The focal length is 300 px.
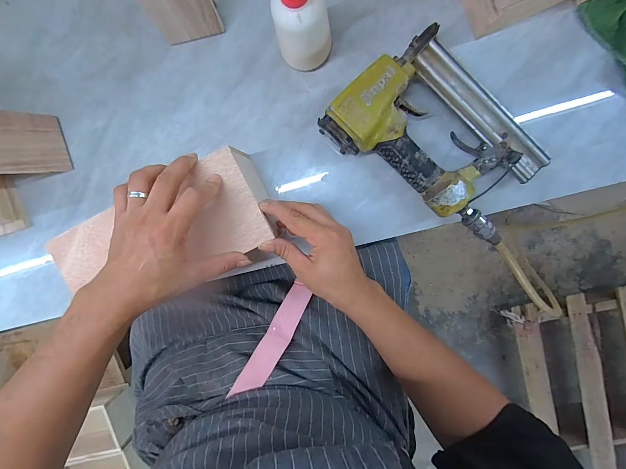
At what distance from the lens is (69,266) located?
0.354 meters

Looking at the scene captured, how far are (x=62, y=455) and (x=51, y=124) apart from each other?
1.299 ft

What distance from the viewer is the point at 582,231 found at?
106.6 cm

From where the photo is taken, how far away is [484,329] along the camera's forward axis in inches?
43.79

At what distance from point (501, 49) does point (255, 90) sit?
12.15 inches

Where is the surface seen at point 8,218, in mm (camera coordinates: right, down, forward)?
(-429, -23, 416)

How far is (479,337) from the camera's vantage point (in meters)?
1.107

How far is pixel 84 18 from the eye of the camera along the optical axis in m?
0.392

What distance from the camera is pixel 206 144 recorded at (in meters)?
0.401

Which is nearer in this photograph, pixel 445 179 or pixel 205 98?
pixel 445 179

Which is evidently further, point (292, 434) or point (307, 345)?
point (307, 345)

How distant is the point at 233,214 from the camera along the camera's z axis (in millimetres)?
333

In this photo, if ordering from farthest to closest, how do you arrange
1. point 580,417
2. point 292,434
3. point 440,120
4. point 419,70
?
point 580,417, point 440,120, point 419,70, point 292,434

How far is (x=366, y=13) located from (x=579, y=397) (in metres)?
1.375

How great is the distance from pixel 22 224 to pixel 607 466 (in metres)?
1.741

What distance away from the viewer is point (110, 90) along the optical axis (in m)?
0.401

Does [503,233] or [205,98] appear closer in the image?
[205,98]

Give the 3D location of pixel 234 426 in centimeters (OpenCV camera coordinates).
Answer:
(-7.7, 18.9, 29.1)

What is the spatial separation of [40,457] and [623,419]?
160.5cm

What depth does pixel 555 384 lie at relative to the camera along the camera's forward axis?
3.562 feet

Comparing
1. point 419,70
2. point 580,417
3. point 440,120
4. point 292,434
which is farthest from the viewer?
point 580,417

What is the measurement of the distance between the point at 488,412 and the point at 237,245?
307 mm

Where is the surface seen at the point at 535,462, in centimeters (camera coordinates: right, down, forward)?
(18.9, 19.3, 25.1)
